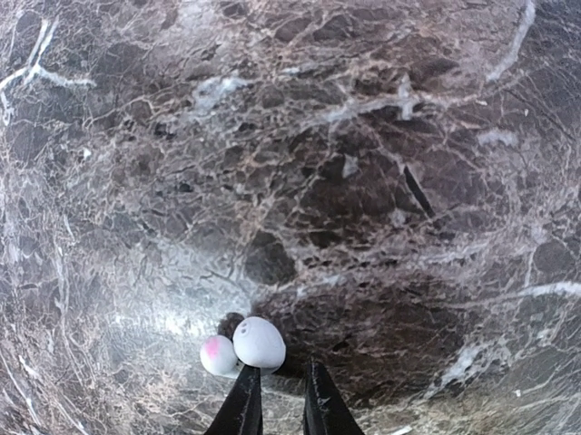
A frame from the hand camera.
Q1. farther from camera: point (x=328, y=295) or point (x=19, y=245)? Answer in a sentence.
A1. Point (x=19, y=245) is more distant.

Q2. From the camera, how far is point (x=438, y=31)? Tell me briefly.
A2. Roughly 3 in from the viewpoint.

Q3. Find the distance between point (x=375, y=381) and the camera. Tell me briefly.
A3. Looks like 4 in.

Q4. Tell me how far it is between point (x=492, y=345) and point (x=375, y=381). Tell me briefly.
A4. Straight line: 2 in.

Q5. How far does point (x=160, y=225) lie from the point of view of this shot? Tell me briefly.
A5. Looks like 4 in.

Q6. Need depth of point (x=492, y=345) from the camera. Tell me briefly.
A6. Approximately 3 in.

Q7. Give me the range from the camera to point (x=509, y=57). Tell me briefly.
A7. Depth: 3 in.

